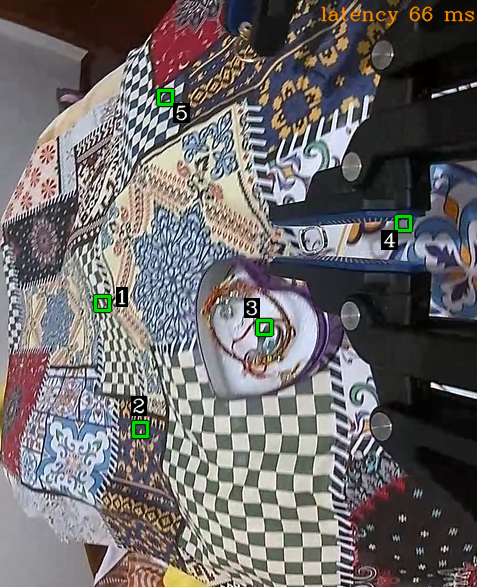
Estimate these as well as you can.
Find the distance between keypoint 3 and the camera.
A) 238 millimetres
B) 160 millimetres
A)
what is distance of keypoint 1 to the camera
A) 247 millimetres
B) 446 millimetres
B)
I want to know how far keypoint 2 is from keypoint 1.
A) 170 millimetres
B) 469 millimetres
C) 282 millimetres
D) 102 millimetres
A)
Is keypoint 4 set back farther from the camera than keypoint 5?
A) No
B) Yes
A)
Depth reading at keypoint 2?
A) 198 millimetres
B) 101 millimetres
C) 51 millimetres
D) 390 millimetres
D)
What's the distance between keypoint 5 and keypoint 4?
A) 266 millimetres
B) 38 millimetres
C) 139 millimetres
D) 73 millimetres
A)
